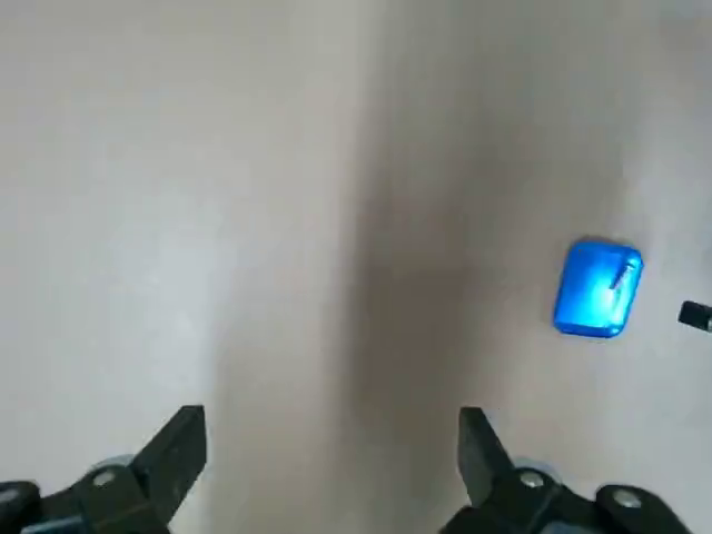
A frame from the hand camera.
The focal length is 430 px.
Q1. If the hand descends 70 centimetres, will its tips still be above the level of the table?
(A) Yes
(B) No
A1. B

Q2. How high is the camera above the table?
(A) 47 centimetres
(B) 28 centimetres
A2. A

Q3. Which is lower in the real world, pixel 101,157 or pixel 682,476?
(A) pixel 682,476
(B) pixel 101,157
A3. B

